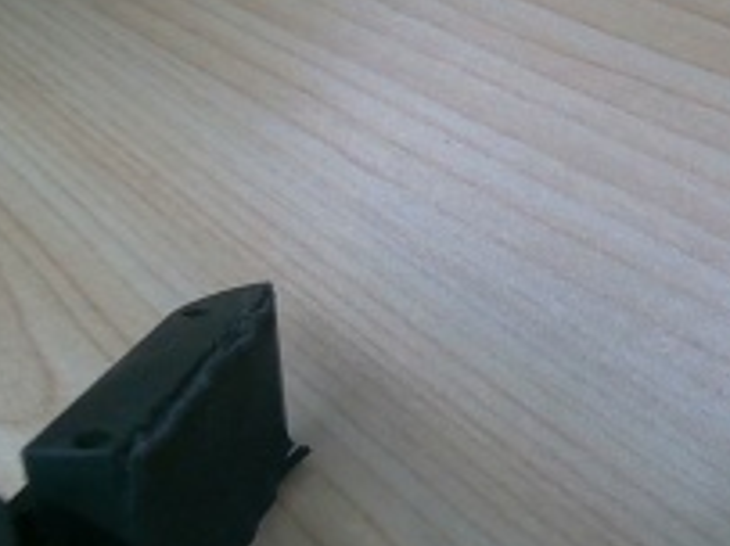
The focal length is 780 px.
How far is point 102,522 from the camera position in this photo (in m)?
0.06

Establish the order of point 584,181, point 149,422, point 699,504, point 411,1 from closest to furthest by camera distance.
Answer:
point 149,422 < point 699,504 < point 584,181 < point 411,1

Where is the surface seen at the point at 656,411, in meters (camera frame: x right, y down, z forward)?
(0.039, 0.018, 0.099)

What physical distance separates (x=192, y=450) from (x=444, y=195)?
0.06 m

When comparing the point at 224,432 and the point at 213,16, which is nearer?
the point at 224,432

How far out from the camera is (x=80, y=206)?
13.0 centimetres

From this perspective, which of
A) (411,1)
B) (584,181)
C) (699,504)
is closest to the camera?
(699,504)

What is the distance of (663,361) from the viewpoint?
102 millimetres

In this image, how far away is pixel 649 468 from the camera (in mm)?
96

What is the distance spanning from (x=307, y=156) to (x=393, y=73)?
21 millimetres

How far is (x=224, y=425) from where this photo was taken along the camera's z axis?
0.244 feet

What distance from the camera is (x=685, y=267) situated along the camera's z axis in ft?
0.35

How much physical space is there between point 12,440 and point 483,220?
70mm

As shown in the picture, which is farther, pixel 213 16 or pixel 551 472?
pixel 213 16

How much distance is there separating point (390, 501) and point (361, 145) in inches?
2.23

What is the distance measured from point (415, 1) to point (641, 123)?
48 millimetres

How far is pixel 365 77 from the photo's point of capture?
13.4 centimetres

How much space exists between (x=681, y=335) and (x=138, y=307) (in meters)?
0.08

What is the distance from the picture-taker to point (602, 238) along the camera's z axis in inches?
4.43

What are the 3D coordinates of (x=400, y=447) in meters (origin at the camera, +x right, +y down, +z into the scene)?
(0.005, 0.023, 0.103)

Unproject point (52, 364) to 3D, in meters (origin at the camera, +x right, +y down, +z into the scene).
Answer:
(-0.042, 0.013, 0.117)

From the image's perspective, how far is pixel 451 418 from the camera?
0.340 feet
